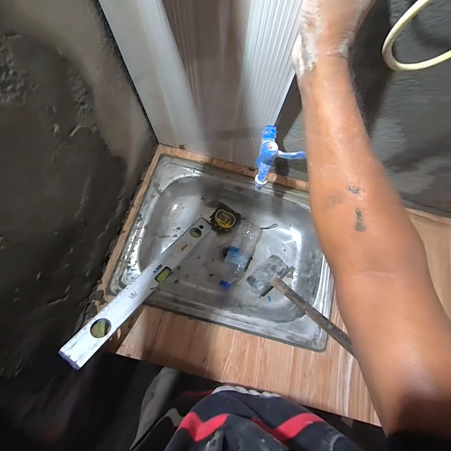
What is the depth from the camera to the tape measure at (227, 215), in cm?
68.4
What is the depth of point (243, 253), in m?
0.63
